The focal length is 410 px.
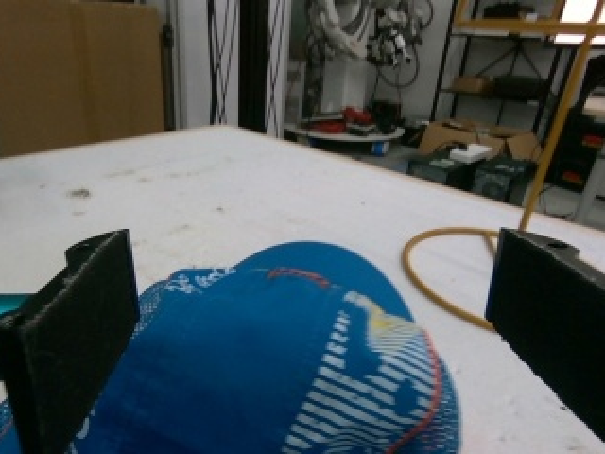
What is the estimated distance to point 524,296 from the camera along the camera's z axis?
0.298 ft

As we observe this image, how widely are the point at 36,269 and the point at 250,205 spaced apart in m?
0.207

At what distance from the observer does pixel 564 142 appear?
255.6 cm

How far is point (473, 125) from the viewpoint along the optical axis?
2854mm

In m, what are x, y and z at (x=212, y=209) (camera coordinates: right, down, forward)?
(-0.092, -0.018, 0.412)

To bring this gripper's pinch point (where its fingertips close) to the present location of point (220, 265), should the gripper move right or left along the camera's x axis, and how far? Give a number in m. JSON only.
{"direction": "left", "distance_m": 0.064}

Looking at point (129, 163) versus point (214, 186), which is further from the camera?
point (129, 163)

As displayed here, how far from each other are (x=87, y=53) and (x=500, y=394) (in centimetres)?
195.6

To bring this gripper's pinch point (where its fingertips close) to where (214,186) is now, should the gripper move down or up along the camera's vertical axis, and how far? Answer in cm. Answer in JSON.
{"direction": "up", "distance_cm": 5.4}

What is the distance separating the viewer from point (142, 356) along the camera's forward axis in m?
0.121

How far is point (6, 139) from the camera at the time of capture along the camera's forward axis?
1.578 metres

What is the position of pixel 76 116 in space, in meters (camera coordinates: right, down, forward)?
(-0.998, -0.489, 1.730)

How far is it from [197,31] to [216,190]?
171.6 centimetres

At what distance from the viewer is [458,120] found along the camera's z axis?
3.293 m

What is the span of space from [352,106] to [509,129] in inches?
42.90

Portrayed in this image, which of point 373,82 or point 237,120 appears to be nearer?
point 237,120

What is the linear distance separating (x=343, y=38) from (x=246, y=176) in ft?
8.406

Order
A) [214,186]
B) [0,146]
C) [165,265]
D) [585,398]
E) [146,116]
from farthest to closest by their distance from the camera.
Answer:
[146,116] > [0,146] > [214,186] > [165,265] > [585,398]

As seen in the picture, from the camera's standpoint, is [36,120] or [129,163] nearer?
[129,163]

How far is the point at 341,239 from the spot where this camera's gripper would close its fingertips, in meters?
0.263

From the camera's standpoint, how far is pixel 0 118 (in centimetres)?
154.0

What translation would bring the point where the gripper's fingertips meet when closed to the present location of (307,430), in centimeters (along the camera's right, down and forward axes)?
(0.2, 5.6, 1.4)

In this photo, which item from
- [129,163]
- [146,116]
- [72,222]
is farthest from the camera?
[146,116]

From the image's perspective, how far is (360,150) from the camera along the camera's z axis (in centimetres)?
307.7

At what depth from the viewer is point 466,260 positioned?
357 mm

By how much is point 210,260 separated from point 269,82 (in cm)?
136.7

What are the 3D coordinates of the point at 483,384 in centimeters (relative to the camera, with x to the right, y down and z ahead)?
(9.7, 8.5, 22.9)
